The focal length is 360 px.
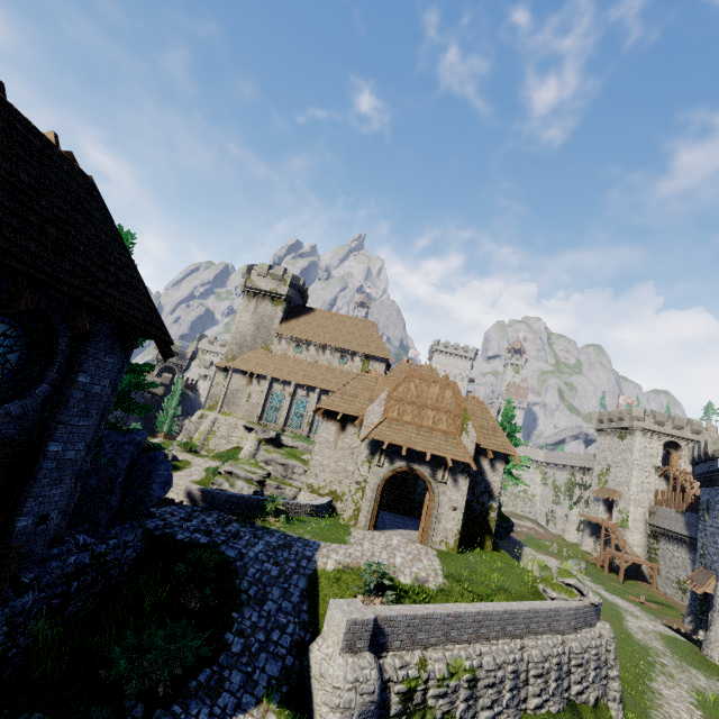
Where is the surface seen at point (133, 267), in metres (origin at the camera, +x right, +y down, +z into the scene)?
(-5.91, -2.39, 9.38)

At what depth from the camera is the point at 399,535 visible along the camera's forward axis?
19.9 metres

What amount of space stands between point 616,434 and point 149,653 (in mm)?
67665

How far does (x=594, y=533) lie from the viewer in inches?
2265

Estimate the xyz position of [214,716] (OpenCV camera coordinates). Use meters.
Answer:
(-3.20, 7.85, 7.91)

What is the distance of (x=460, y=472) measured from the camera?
19828 millimetres

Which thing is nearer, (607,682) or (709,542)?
(607,682)

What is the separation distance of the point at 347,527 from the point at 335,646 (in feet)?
31.0

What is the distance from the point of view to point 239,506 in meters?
17.2

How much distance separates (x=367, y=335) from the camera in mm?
48156

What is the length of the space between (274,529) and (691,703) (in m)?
25.5

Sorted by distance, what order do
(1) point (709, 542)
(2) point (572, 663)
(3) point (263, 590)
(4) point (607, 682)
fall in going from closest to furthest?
(3) point (263, 590) < (2) point (572, 663) < (4) point (607, 682) < (1) point (709, 542)

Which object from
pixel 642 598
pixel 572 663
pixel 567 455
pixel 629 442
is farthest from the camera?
pixel 567 455

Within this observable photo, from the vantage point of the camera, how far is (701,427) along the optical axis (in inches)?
2039

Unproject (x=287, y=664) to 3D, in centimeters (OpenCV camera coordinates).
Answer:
(-196, 825, 973)

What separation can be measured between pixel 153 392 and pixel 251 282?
2734cm

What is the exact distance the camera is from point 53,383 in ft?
24.2

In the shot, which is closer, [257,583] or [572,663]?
[257,583]

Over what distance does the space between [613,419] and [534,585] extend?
51.6 metres

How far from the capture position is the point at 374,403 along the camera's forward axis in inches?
820

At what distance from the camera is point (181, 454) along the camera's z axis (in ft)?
115

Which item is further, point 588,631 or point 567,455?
point 567,455

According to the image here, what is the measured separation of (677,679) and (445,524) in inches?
766
